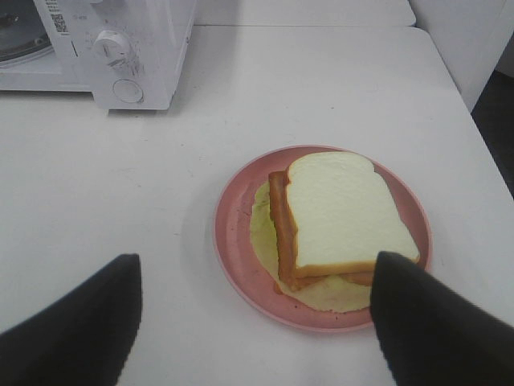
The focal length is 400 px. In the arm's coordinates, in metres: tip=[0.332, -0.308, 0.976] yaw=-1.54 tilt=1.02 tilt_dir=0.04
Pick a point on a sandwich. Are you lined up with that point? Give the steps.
Sandwich: at (341, 218)
Going straight down, the gripper lands: below the picture
Gap right in the picture ≈ 0.082 m
Gap up in the picture ≈ 0.145 m
Picture right, in the arm's axes = (cos(yaw), sin(yaw)) = (cos(-1.54), sin(-1.54)) = (0.031, -1.000)
Picture up, in the arm's axes = (-sin(yaw), cos(yaw)) = (1.000, 0.031)
Move = gap right × picture right + gap up × picture up = 0.082 × (0.031, -1.000) + 0.145 × (1.000, 0.031) = (0.148, -0.078) m
Target = tip + move = (0.332, -0.308) + (0.148, -0.078) = (0.480, -0.386) m
Distance to move = √(0.148² + (-0.078)²) = 0.167 m
Lined up (within 0.02 m)? 0.167 ≥ 0.02, so no
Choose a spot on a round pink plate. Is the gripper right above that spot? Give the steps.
Round pink plate: at (234, 242)
Going straight down, the gripper lands: below the picture
Gap right in the picture ≈ -0.017 m
Gap up in the picture ≈ 0.141 m
Picture right, in the arm's axes = (cos(yaw), sin(yaw)) = (cos(-1.54), sin(-1.54)) = (0.031, -1.000)
Picture up, in the arm's axes = (-sin(yaw), cos(yaw)) = (1.000, 0.031)
Move = gap right × picture right + gap up × picture up = -0.017 × (0.031, -1.000) + 0.141 × (1.000, 0.031) = (0.140, 0.021) m
Target = tip + move = (0.332, -0.308) + (0.140, 0.021) = (0.472, -0.287) m
Distance to move = √(0.140² + 0.021²) = 0.142 m
Lined up (within 0.02 m)? 0.142 ≥ 0.02, so no
